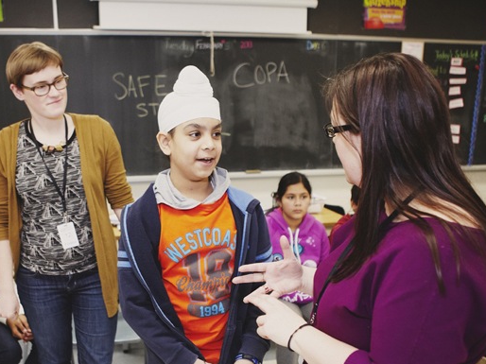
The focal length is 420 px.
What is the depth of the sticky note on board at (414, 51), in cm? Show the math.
Edges: (400, 50), (423, 50)
True span ~ 21.8 cm
Span in the image = 423 - 400 = 23 px
Distance = focal length * true span / span in the image = 420 * 21.8 / 23 = 398.1 cm
